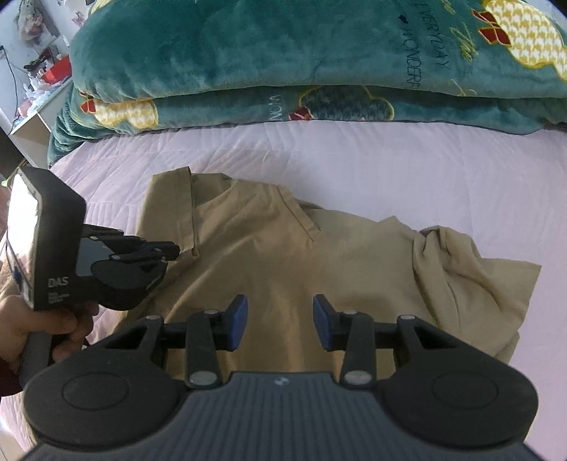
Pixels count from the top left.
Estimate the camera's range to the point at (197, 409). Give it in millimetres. It's about 45 mm away.
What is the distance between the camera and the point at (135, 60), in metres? Close to 0.334 m.
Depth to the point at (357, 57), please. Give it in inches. The depth is 11.9 in.
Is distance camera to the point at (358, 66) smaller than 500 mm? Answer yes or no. yes
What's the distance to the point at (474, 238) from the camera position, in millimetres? Close to 264 mm.
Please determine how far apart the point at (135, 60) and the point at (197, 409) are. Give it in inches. roughly 20.3 in
